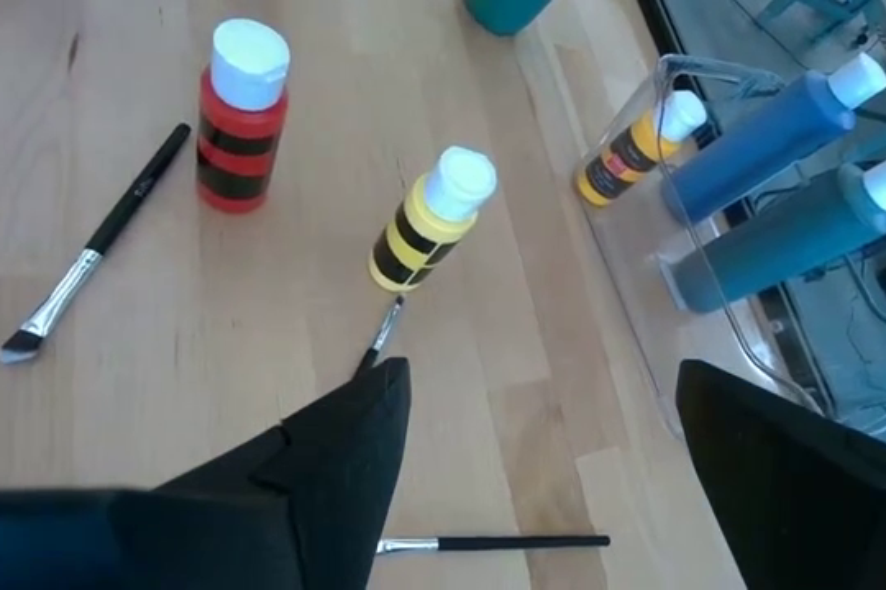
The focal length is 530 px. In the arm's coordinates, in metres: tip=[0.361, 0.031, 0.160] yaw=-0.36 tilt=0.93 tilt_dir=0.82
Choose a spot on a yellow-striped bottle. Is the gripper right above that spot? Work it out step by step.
Yellow-striped bottle: pixel (433, 218)
Spot straight below the gripper: (353, 483)
Offset right in the image ≈ 0.005 m
Offset up in the image ≈ 0.105 m
Image right, in the arm's axes = (cos(yaw), sin(yaw)) = (cos(-0.36), sin(-0.36)) = (0.936, -0.352)
Image up, in the arm's axes = (-sin(yaw), cos(yaw)) = (0.352, 0.936)
Move = offset right * image right + offset up * image up = 0.005 * (0.936, -0.352) + 0.105 * (0.352, 0.936) = (0.042, 0.097) m
Target = tip + move = (0.361, 0.031) + (0.042, 0.097) = (0.403, 0.128) m
Length of the move = sqrt(0.042^2 + 0.097^2) = 0.106 m
Lined up (within 0.02 m)? 0.106 >= 0.02, so no
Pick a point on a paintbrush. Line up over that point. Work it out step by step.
Paintbrush: pixel (18, 351)
Spot straight below the gripper: (353, 483)
Offset right in the image ≈ -0.138 m
Offset up in the image ≈ 0.039 m
Image right, in the arm's axes = (cos(yaw), sin(yaw)) = (cos(-0.36), sin(-0.36)) = (0.936, -0.352)
Image up, in the arm's axes = (-sin(yaw), cos(yaw)) = (0.352, 0.936)
Move = offset right * image right + offset up * image up = -0.138 * (0.936, -0.352) + 0.039 * (0.352, 0.936) = (-0.115, 0.085) m
Target = tip + move = (0.361, 0.031) + (-0.115, 0.085) = (0.246, 0.116) m
Length of the move = sqrt((-0.115)^2 + 0.085^2) = 0.143 m
Lined up already (within 0.02 m)? 0.143 >= 0.02, so no
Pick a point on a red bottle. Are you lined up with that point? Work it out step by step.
Red bottle: pixel (245, 74)
Spot straight below the gripper: (353, 483)
Offset right in the image ≈ -0.080 m
Offset up in the image ≈ 0.129 m
Image right, in the arm's axes = (cos(yaw), sin(yaw)) = (cos(-0.36), sin(-0.36)) = (0.936, -0.352)
Image up, in the arm's axes = (-sin(yaw), cos(yaw)) = (0.352, 0.936)
Move = offset right * image right + offset up * image up = -0.080 * (0.936, -0.352) + 0.129 * (0.352, 0.936) = (-0.029, 0.149) m
Target = tip + move = (0.361, 0.031) + (-0.029, 0.149) = (0.332, 0.180) m
Length of the move = sqrt((-0.029)^2 + 0.149^2) = 0.152 m
Lined up (within 0.02 m)? 0.152 >= 0.02, so no
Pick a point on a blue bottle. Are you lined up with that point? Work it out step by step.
Blue bottle: pixel (806, 117)
Spot straight below the gripper: (353, 483)
Offset right in the image ≈ 0.242 m
Offset up in the image ≈ 0.230 m
Image right, in the arm's axes = (cos(yaw), sin(yaw)) = (cos(-0.36), sin(-0.36)) = (0.936, -0.352)
Image up, in the arm's axes = (-sin(yaw), cos(yaw)) = (0.352, 0.936)
Move = offset right * image right + offset up * image up = 0.242 * (0.936, -0.352) + 0.230 * (0.352, 0.936) = (0.307, 0.130) m
Target = tip + move = (0.361, 0.031) + (0.307, 0.130) = (0.668, 0.161) m
Length of the move = sqrt(0.307^2 + 0.130^2) = 0.333 m
Lined up (within 0.02 m)? 0.333 >= 0.02, so no
